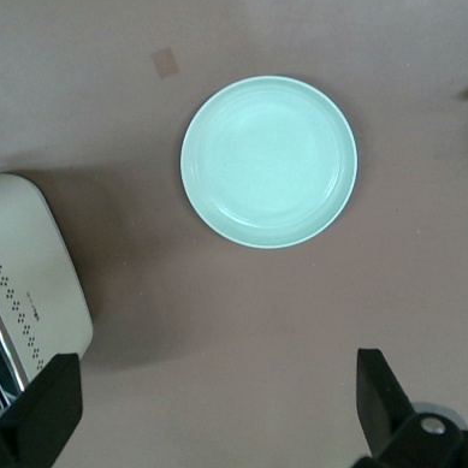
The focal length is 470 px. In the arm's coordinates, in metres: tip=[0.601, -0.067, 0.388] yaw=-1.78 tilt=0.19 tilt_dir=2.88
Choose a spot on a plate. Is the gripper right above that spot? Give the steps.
Plate: pixel (267, 149)
Going straight down, the gripper lands at: (245, 146)
Offset right in the picture ≈ 0.024 m
Offset up in the picture ≈ -0.004 m
Picture right, in the arm's axes = (cos(yaw), sin(yaw)) = (cos(-1.78), sin(-1.78)) = (-0.208, -0.978)
Picture up, in the arm's axes = (-sin(yaw), cos(yaw)) = (0.978, -0.208)
Move = offset right * picture right + offset up * picture up = 0.024 * (-0.208, -0.978) + (-0.004) * (0.978, -0.208) = (-0.009, -0.023) m
New position = tip + move = (0.601, -0.067) + (-0.009, -0.023) = (0.592, -0.090) m
Length of the move = sqrt((-0.009)^2 + (-0.023)^2) = 0.025 m
Lined up (within 0.02 m)? 0.025 >= 0.02, so no
